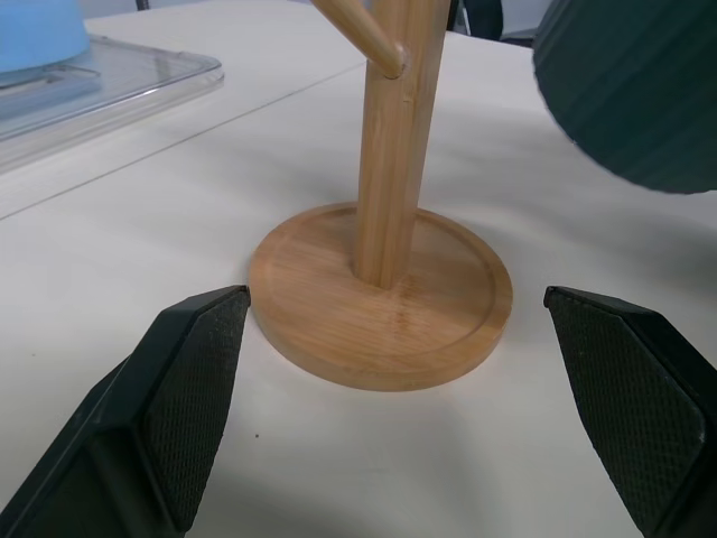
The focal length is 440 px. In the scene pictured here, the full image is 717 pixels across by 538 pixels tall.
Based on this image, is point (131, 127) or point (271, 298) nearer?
point (271, 298)

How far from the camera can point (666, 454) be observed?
6.3 cm

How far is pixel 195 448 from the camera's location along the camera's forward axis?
0.233 feet

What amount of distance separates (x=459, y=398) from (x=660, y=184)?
100 mm

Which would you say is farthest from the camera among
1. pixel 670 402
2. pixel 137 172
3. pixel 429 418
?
pixel 137 172

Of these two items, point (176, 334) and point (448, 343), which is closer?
point (176, 334)

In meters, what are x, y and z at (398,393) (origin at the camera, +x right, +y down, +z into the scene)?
(0.015, 0.048, 0.173)

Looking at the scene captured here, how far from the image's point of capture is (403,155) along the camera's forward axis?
0.166 m

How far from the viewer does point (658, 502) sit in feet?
0.210

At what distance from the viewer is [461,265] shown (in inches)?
8.69

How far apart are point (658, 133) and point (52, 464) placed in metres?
0.143

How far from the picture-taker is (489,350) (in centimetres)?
18.0

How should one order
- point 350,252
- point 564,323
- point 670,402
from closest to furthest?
point 670,402 < point 564,323 < point 350,252

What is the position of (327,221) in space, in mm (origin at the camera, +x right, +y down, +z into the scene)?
(-17, -27, 240)

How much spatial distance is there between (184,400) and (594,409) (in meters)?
0.073

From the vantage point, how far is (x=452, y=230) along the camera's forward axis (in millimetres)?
241

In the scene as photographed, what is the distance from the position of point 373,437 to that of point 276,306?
0.069 meters

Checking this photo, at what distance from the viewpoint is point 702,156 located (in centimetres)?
11.2

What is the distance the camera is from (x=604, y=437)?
0.078 m

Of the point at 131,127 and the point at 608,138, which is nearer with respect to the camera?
the point at 608,138

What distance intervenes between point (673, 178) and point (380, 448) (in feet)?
0.408

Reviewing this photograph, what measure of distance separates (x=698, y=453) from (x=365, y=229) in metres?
0.138

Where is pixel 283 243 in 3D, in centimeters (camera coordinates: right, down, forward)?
(-3.7, -1.3, 21.7)
